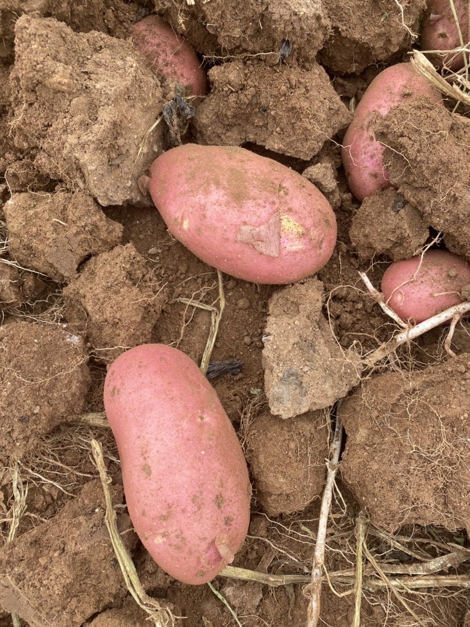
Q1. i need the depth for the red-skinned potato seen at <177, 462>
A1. 27.3cm

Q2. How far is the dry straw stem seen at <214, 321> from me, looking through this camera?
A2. 33.6cm

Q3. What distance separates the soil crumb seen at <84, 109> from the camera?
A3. 30.0cm

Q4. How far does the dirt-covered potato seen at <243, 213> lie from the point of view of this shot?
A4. 29.3cm

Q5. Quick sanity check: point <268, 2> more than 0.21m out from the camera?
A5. yes

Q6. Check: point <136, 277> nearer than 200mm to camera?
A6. no

